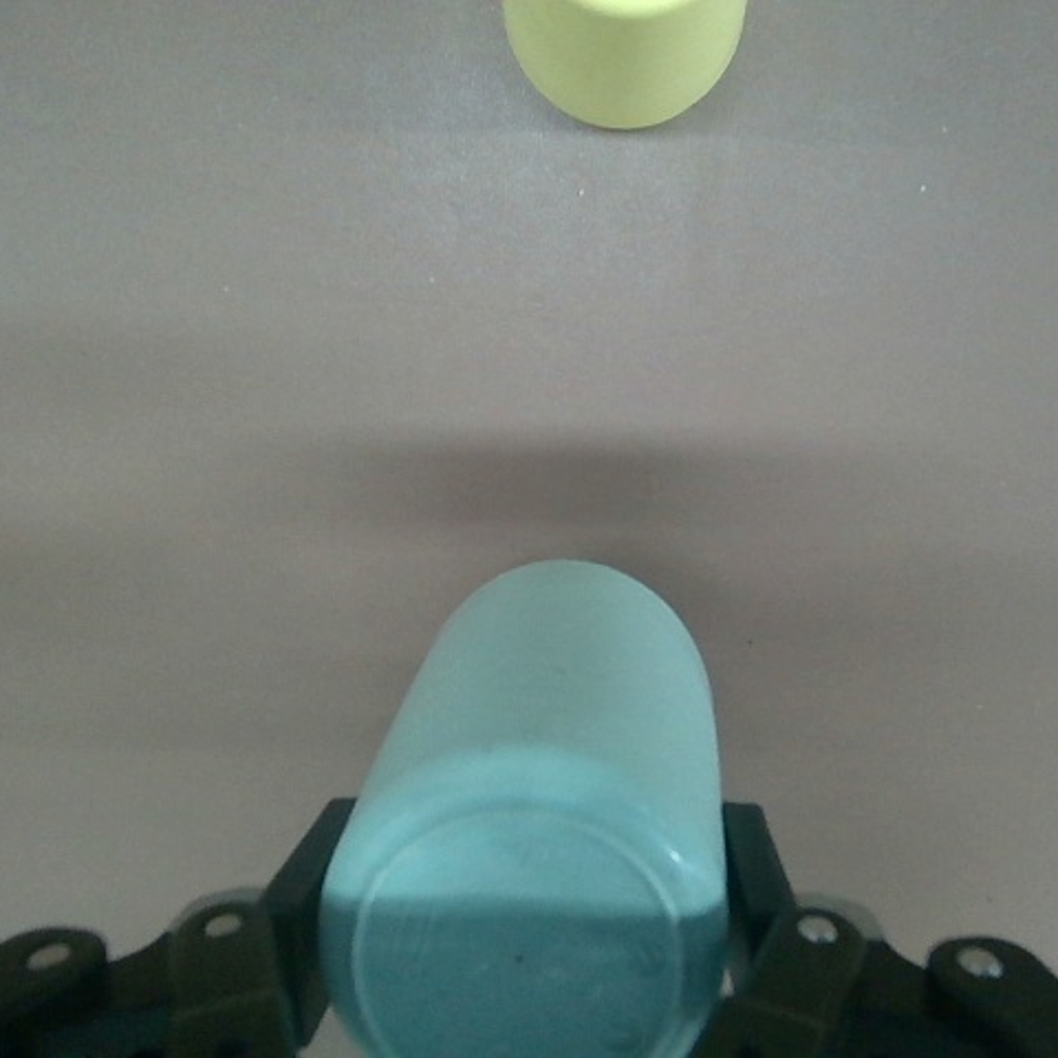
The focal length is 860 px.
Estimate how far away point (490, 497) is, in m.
0.304
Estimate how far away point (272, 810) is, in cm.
33.5
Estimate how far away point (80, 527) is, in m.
0.305
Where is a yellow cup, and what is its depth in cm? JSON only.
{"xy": [618, 65], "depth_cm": 22.6}
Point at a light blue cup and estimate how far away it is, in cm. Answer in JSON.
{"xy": [525, 887], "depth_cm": 10.8}
